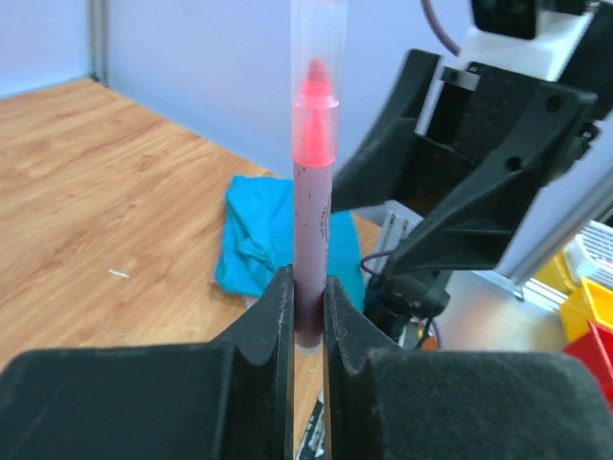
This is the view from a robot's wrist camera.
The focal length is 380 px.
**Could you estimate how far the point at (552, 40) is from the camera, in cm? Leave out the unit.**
18.8

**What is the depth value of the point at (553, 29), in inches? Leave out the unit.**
7.4

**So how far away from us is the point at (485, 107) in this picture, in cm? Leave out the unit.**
20.7

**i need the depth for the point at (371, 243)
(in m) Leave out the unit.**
0.704

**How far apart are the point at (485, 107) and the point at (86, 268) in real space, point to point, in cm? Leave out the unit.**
47.4

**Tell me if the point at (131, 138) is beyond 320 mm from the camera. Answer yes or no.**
yes

